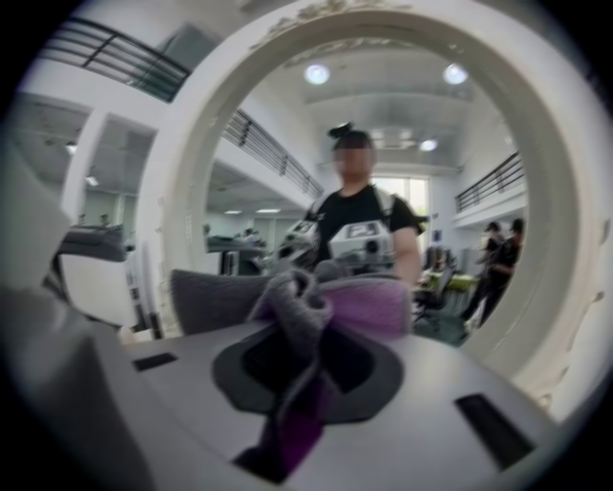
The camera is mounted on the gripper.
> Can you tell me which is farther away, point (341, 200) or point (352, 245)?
point (341, 200)
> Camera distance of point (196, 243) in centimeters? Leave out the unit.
21.1
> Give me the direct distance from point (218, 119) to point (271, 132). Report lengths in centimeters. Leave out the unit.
388.3
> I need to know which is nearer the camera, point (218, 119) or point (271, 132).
point (218, 119)
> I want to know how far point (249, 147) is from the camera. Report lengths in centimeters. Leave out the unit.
275.4
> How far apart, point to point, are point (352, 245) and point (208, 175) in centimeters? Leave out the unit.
29.2
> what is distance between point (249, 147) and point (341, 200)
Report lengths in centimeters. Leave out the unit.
325.2
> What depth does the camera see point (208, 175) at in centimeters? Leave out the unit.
23.2
